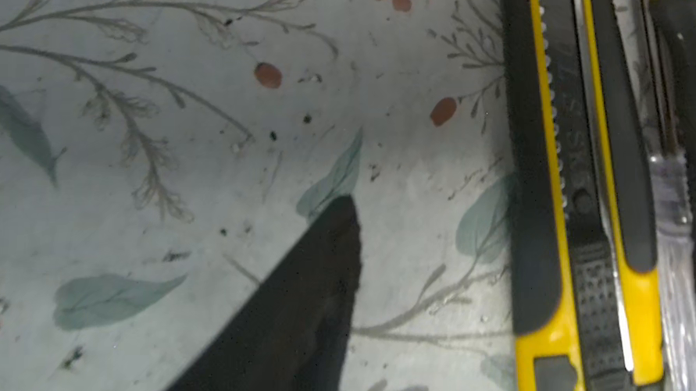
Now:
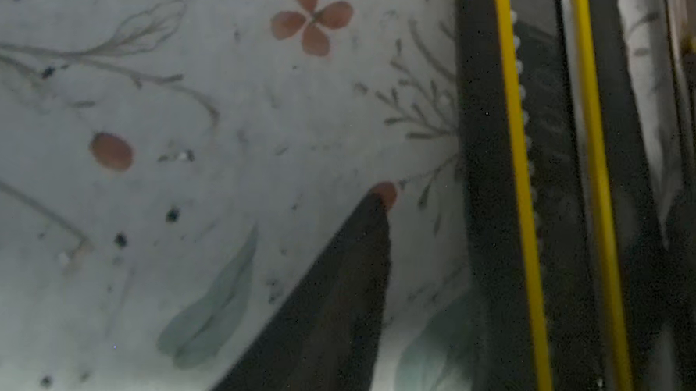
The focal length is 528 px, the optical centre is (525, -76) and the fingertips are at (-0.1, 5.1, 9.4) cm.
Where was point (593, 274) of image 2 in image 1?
[593, 151]
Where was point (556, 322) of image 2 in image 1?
[568, 182]
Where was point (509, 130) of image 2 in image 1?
[535, 51]
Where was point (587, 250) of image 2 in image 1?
[588, 135]
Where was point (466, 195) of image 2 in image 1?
[506, 105]
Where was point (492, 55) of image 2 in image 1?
[523, 2]
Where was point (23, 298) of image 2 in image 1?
[210, 174]
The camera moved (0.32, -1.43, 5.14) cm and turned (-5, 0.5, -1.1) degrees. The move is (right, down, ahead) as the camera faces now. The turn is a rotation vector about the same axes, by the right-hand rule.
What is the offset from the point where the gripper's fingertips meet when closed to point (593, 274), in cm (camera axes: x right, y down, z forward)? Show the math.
Match in image 1: (593, 151)
Lens distortion: small
Without the rotation = (593, 151) rotated by (5, -0.5, 1.1) degrees = (582, 99)
Shift in y = 99 - 274 = -175 px
Pixels from centre = 99 - (-76) = 175 px
Depth = (focal length · move down - pixels from centre · move ahead) / shift = (528 · (-1.43) - 175 · 5.14) / (-175) = (-755.04 - 899.5) / (-175) = -1654.54 / (-175) = 9.5 cm
Right of the camera ≈ 1.2 cm
Down from the camera ≈ 5.9 cm
Offset = (right, down, depth) - fingertips = (1.2, 5.9, 9.5) - (-0.1, 5.1, 9.4) = (1.3, 0.8, 0.1) cm
Would the fingertips close on that exact spot? yes
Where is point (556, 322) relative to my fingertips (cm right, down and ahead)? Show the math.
Match in image 1: (568, 182)
Lens distortion: small
Without the rotation = (568, 182) rotated by (5, -0.5, 1.1) degrees = (558, 128)
Shift in y = 128 - 322 = -194 px
Pixels from centre = 128 - (-76) = 204 px
Depth = (focal length · move down - pixels from centre · move ahead) / shift = (528 · (-1.43) - 204 · 5.14) / (-194) = (-755.04 - 1048.56) / (-194) = -1803.6 / (-194) = 9.3 cm
Right of the camera ≈ 0.6 cm
Down from the camera ≈ 6.6 cm
Offset = (right, down, depth) - fingertips = (0.6, 6.6, 9.3) - (-0.1, 5.1, 9.4) = (0.7, 1.5, -0.1) cm
Would the fingertips close on that exact spot? maybe
